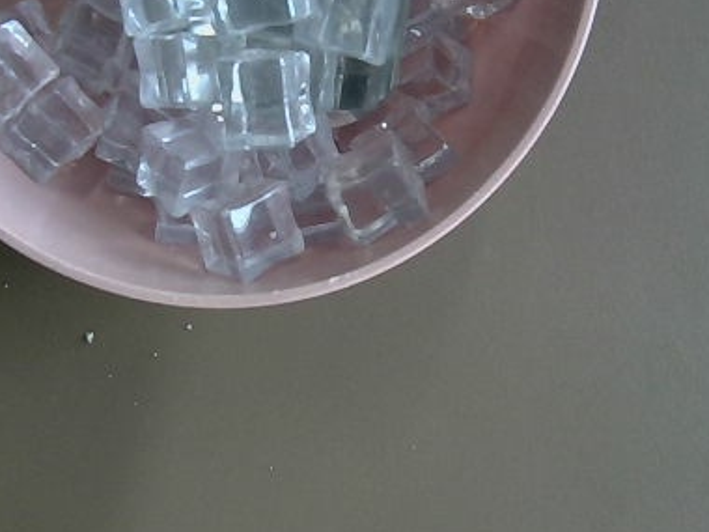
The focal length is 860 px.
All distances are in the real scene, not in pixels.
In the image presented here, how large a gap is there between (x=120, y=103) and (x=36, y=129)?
26 millimetres

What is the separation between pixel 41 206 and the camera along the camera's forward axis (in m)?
0.249

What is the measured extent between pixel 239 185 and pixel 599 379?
0.542ft

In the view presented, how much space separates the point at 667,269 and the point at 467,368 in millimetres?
83

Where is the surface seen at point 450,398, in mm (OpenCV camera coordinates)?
(36, 50, 328)

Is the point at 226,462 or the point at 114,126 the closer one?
the point at 114,126

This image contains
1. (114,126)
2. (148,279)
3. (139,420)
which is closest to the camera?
(148,279)

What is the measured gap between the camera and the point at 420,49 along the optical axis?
27.2cm

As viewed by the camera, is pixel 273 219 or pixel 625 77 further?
pixel 625 77

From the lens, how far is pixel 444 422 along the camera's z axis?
0.328 metres

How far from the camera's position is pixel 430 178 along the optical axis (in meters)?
0.256

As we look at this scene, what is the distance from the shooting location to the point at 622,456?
0.332 m

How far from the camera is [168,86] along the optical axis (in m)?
0.235

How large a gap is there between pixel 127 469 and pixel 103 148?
0.128 meters

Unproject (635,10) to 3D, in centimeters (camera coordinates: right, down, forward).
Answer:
(10.3, -9.4, 32.4)

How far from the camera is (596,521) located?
1.092ft

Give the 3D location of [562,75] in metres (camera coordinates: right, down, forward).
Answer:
(0.054, -0.050, 0.229)

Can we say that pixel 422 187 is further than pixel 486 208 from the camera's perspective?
No

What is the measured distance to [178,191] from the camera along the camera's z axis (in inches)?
9.53

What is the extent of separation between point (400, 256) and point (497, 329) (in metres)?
0.110

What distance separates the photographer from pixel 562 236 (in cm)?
32.7

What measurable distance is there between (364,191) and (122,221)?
0.081 metres

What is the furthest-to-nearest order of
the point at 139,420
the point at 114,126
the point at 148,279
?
the point at 139,420 > the point at 114,126 > the point at 148,279
